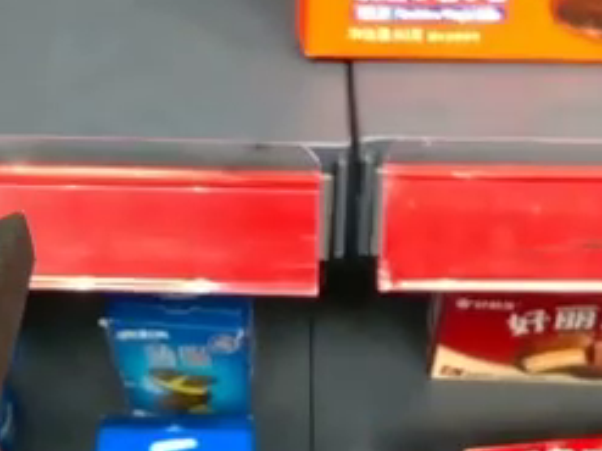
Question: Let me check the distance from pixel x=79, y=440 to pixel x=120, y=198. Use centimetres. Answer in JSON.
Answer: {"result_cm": 42.8}

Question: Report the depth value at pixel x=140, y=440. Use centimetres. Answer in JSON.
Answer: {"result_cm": 48.6}

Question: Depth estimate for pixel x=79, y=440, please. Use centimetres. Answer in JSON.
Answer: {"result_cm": 62.0}

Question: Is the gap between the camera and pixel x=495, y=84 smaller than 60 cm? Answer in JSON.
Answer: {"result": true}

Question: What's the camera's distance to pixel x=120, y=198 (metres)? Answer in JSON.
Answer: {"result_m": 0.249}

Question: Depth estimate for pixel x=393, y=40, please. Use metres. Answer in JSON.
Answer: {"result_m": 0.271}

